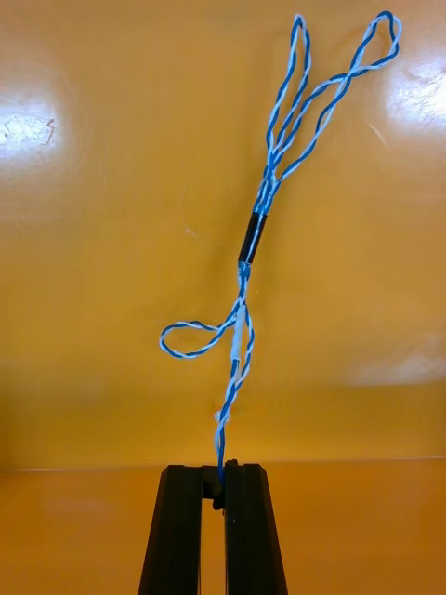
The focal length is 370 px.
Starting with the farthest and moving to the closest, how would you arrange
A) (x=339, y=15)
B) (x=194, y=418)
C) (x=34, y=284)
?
(x=194, y=418) > (x=34, y=284) > (x=339, y=15)

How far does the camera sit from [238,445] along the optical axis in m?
0.187

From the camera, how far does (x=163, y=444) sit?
0.617 feet

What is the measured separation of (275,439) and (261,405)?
0.022 meters

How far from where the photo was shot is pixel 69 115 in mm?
137

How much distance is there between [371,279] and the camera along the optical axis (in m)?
0.157

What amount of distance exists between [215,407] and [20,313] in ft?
0.330

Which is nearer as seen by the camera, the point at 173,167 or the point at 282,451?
the point at 173,167

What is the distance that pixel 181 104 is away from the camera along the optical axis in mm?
136

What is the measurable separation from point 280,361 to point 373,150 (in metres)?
0.097

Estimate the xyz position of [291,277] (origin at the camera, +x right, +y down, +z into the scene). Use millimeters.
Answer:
(33, -8, 157)

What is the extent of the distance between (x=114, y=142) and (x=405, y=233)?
0.122 metres

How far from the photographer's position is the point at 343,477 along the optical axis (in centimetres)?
18.1

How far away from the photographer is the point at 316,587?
138 millimetres

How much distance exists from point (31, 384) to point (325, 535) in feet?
0.496

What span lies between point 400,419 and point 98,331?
6.03 inches

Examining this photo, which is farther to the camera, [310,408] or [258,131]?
[310,408]

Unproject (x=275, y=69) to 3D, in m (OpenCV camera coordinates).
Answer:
(0.022, -0.082, 0.131)

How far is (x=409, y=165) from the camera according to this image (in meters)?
0.141

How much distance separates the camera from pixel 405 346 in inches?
6.60

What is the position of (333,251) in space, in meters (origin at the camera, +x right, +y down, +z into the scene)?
(0.049, -0.019, 0.153)

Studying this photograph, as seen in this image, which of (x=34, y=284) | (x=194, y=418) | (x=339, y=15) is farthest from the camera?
(x=194, y=418)
